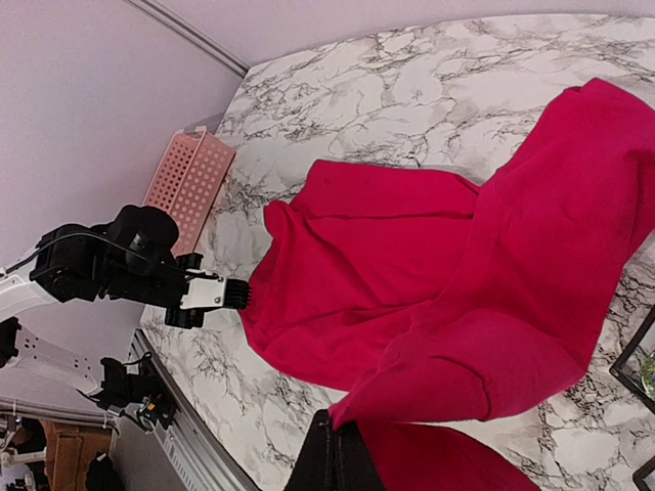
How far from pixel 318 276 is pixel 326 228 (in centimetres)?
6.0

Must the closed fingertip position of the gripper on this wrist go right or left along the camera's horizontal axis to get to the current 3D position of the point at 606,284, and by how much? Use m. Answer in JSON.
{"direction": "right", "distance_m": 0.211}

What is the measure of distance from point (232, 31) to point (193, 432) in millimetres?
820

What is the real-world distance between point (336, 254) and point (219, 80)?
2.143 feet

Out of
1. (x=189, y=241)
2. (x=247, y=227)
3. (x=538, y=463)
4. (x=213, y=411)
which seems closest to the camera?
(x=538, y=463)

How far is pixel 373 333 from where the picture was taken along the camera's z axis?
1.106ft

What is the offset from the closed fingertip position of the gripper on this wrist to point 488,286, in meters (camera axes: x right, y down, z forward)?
(0.133, -0.016, 0.178)

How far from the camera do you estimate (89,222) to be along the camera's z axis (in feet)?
2.19

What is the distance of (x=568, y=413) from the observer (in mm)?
210

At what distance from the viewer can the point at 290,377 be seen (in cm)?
40.5

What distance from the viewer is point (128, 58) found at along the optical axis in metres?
0.63

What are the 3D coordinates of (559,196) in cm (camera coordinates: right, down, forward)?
(19.1, -3.9, 24.5)

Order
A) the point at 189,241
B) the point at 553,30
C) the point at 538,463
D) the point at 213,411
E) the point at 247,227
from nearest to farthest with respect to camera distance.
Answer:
the point at 538,463, the point at 553,30, the point at 213,411, the point at 247,227, the point at 189,241

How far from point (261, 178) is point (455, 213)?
0.36m

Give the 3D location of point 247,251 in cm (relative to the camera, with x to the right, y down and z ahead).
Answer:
(-12.9, 1.2, 54.2)

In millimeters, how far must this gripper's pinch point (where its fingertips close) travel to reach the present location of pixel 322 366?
284

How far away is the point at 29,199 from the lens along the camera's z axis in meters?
0.56

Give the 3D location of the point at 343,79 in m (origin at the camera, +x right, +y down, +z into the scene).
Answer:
(0.023, -0.268, 0.527)

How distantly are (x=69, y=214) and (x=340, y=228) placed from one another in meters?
0.64

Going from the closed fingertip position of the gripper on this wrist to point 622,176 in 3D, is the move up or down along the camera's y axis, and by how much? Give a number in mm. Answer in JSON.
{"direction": "up", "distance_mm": 106}

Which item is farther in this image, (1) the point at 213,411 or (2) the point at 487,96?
(1) the point at 213,411

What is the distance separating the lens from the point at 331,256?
0.41 metres

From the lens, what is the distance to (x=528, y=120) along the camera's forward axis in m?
0.31

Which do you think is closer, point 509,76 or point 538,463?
point 538,463

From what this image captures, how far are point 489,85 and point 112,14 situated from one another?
0.79 m

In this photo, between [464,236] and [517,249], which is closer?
[517,249]

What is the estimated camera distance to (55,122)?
558 millimetres
